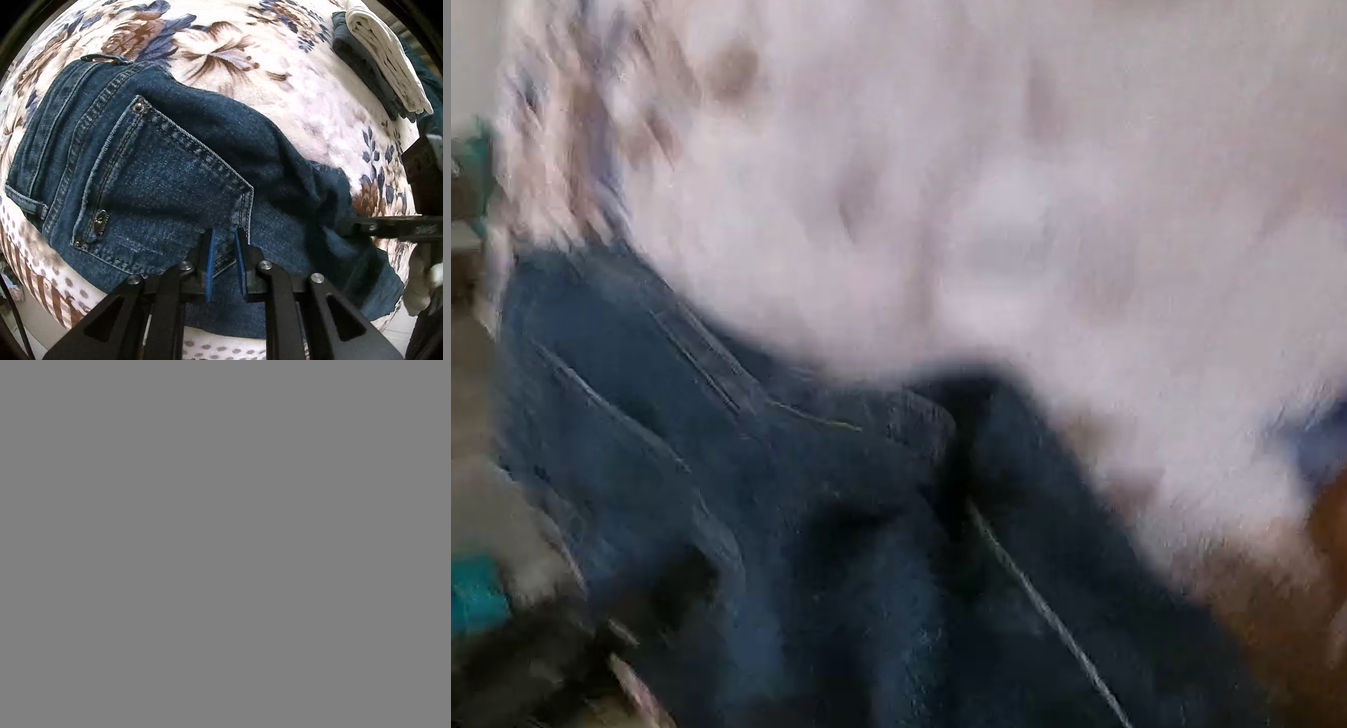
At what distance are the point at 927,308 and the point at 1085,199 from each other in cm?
4.8

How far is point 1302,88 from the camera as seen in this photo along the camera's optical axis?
0.08m

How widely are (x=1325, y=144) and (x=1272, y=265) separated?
2.3 centimetres

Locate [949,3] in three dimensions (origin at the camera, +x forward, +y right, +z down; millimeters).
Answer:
(127, 11, -84)

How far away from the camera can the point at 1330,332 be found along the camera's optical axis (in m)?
0.08

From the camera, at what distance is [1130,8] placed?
0.10m

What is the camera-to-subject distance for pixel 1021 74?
0.12m

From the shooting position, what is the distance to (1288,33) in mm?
77

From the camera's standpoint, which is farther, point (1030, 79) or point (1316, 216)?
point (1030, 79)

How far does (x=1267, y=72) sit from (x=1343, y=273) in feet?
0.11

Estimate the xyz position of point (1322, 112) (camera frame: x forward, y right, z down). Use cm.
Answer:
(7.6, 6.4, -4.3)

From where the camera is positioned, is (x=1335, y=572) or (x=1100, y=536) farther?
(x=1100, y=536)

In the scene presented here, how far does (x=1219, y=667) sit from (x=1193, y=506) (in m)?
0.03

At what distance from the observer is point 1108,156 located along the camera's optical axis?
0.11 m

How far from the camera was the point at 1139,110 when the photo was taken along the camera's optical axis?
100mm

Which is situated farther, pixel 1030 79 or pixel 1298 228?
pixel 1030 79

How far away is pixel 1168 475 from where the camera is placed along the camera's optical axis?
105 millimetres

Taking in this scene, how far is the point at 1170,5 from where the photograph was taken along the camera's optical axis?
0.298 ft

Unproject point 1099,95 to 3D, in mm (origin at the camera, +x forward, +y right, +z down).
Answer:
(106, 36, -52)
